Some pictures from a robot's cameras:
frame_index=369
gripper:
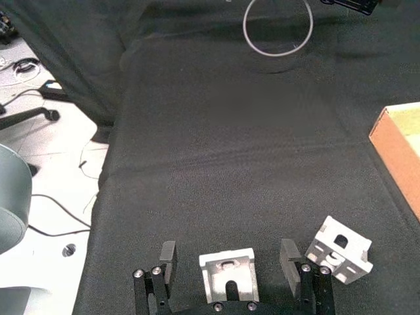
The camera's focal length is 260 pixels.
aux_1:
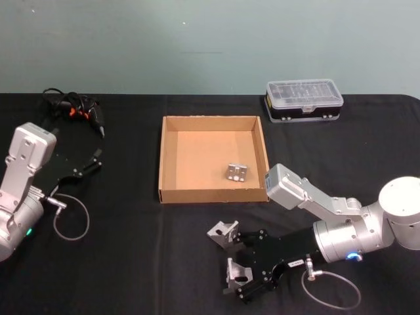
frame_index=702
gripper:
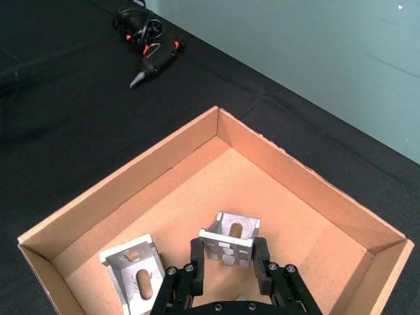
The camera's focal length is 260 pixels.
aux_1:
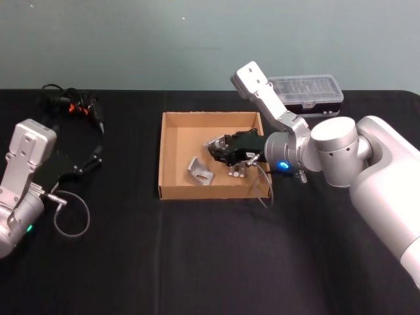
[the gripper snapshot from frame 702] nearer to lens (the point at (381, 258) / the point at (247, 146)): The point at (381, 258)
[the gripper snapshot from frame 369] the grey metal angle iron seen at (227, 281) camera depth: 18.3 cm
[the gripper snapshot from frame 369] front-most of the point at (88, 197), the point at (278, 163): The point at (278, 163)
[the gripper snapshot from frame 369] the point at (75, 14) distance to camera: 82.9 cm
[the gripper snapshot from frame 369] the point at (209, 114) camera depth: 30.3 cm
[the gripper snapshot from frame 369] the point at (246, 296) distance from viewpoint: 17.7 cm
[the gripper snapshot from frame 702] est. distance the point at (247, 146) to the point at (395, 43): 40.4 cm
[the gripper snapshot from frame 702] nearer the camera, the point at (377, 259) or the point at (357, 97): The point at (377, 259)
